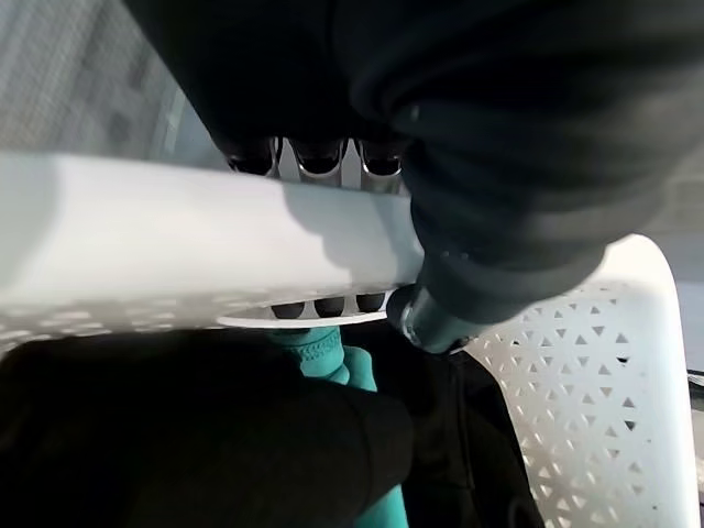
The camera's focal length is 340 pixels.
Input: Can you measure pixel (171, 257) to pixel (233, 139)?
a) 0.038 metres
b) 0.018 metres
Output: a
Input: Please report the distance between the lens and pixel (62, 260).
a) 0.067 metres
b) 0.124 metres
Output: a
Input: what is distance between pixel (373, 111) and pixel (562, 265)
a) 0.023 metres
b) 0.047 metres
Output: b
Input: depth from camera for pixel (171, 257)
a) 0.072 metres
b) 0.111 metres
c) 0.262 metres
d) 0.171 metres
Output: a
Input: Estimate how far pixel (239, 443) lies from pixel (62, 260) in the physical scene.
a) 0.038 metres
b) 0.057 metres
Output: b
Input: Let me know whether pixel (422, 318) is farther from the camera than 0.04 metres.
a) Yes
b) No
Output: a
